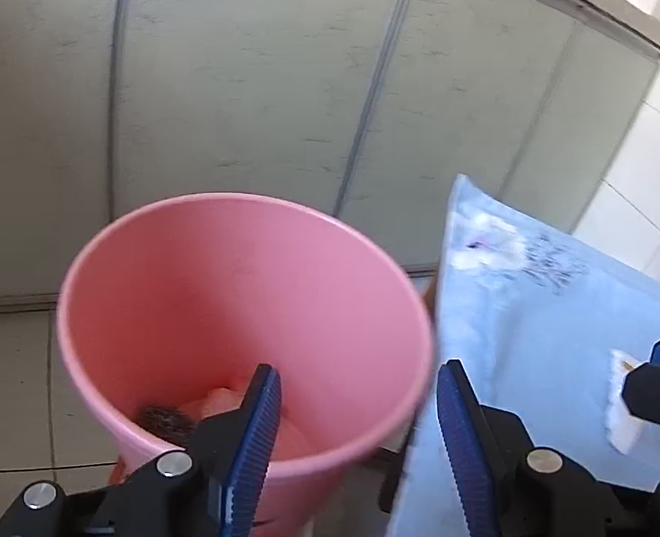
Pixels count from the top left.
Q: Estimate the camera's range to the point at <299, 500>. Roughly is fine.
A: Looks like 238 mm.
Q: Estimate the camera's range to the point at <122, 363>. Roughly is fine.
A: Looks like 309 mm.
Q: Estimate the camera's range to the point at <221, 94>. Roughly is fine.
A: Looks like 614 mm.
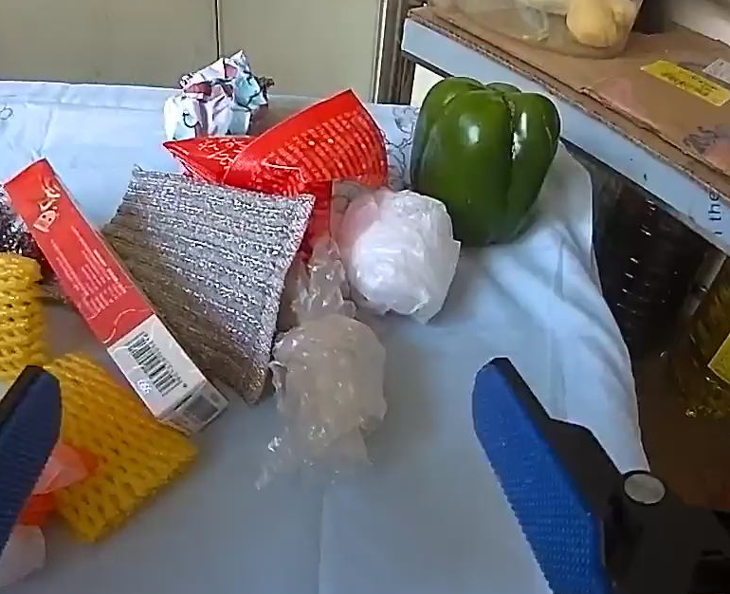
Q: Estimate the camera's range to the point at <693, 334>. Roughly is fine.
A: Looks like 672 mm.
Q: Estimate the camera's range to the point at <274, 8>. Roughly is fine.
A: Looks like 932 mm.
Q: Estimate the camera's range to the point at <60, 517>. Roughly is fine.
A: Looks like 186 mm.
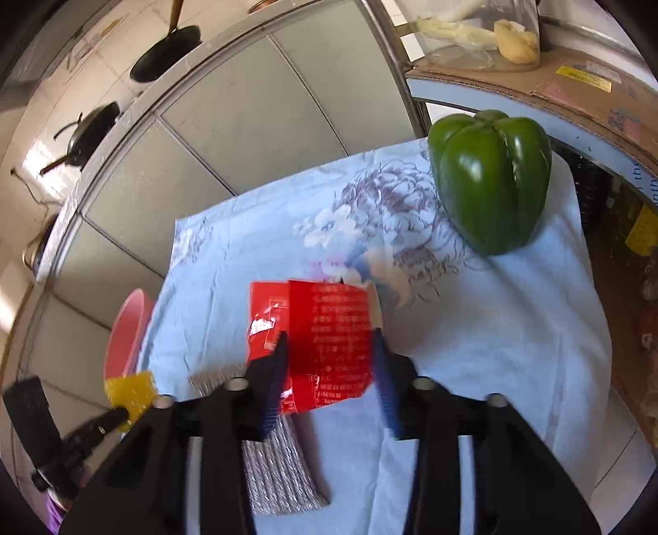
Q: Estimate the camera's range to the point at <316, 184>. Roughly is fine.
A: Looks like 257 mm.
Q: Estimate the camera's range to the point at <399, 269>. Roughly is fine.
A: Looks like 174 mm.
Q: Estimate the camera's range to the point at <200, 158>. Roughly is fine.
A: Looks like 617 mm.
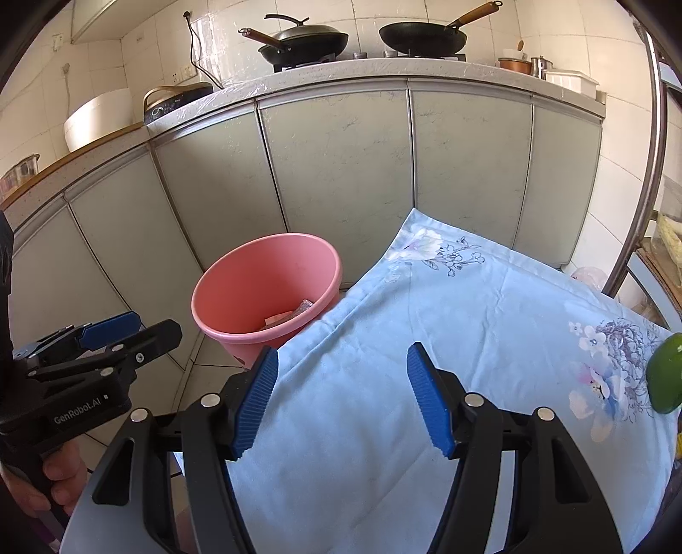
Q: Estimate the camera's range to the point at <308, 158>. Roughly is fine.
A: Looks like 649 mm.
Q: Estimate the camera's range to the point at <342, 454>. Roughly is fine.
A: Looks like 177 mm.
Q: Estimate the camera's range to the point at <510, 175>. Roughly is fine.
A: Looks like 638 mm.
